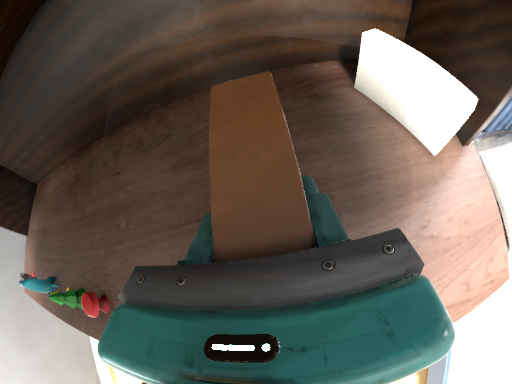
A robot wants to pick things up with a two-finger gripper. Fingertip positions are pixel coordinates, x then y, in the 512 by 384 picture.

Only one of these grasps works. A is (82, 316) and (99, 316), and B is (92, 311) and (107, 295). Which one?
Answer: B

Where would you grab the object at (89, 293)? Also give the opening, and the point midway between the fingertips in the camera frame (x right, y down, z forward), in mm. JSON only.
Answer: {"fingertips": [[91, 281], [110, 327]], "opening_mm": 83, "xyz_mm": [-244, 175, 207]}

